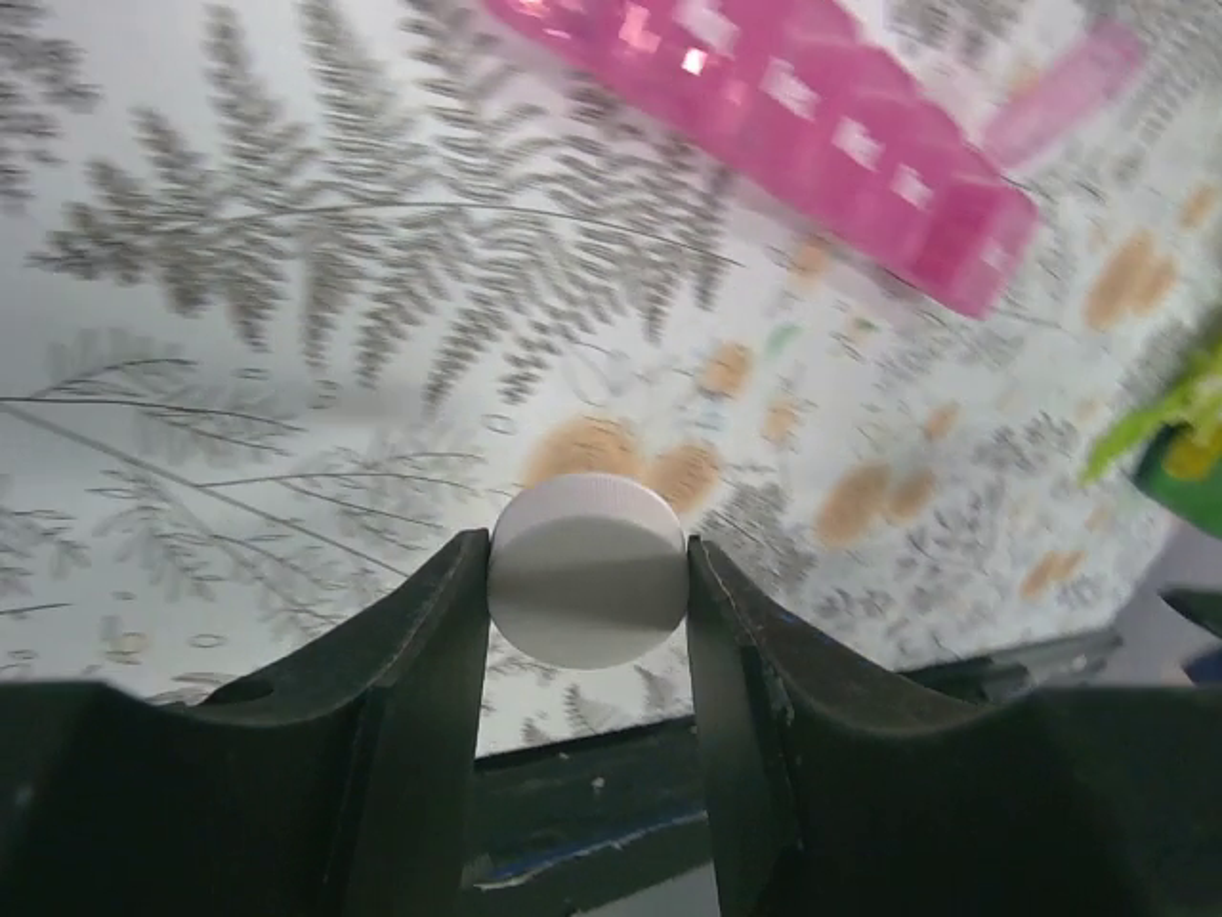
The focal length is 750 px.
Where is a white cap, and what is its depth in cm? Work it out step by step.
Pixel: (587, 568)
Opposite edges: (587, 474), (587, 667)
Size in pixels = 667 - 474 = 193 px
Actual size ≈ 3.8 cm
Depth = focal length * actual size / size in pixels = 750 * 3.8 / 193 = 14.8 cm
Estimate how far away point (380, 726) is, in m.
0.074
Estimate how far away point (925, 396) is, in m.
0.304
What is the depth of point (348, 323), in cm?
16.3
